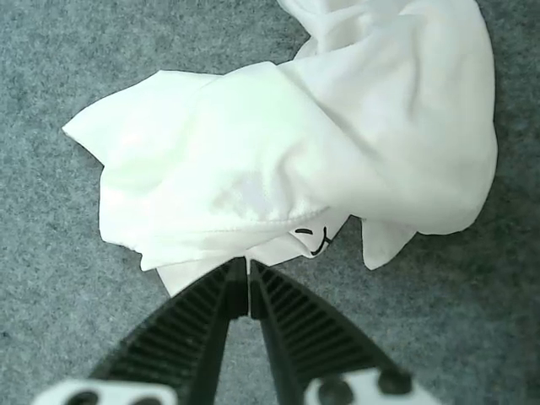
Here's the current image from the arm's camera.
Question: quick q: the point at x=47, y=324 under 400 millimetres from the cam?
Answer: yes

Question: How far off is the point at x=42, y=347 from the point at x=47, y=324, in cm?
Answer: roughly 1.6 centimetres

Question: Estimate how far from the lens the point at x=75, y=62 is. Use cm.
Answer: roughly 26.2 centimetres

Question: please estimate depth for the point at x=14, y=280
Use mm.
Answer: roughly 262 millimetres

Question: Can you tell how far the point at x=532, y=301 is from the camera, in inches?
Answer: roughly 8.0 inches

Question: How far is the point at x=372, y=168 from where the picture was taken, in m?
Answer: roughly 0.176 metres

